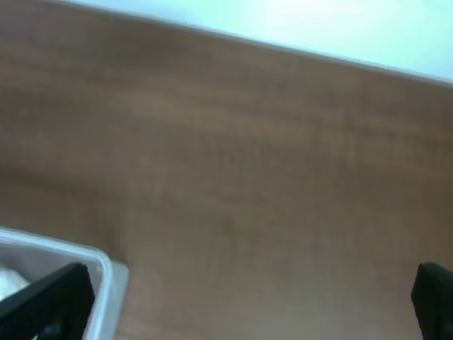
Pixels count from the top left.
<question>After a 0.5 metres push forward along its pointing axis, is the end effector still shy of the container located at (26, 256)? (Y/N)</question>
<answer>N.</answer>
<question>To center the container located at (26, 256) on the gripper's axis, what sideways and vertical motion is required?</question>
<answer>Left 0.252 metres / down 0.185 metres.</answer>
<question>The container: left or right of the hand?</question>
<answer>Left.</answer>
